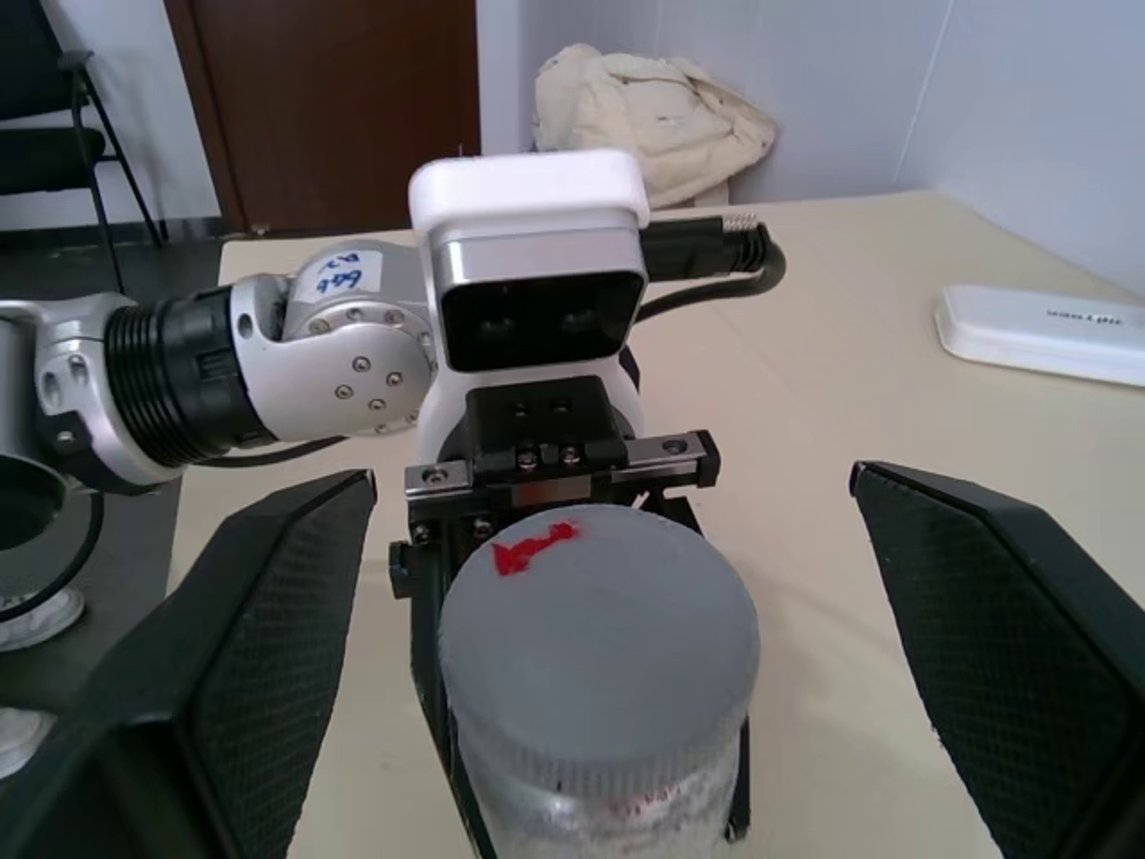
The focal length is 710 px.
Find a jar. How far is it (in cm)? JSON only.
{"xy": [600, 788], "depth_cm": 8.9}
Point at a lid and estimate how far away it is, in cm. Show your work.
Position in the image: (600, 654)
Edges: (441, 651), (759, 651)
Size in pixels = 759 - 441 = 318 px
Physical size ≈ 4.5 cm
Depth = focal length · physical size / size in pixels = 710 · 4.5 / 318 = 10.0 cm
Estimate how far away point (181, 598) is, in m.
0.065
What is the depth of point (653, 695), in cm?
9.4
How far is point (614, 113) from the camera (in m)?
1.185
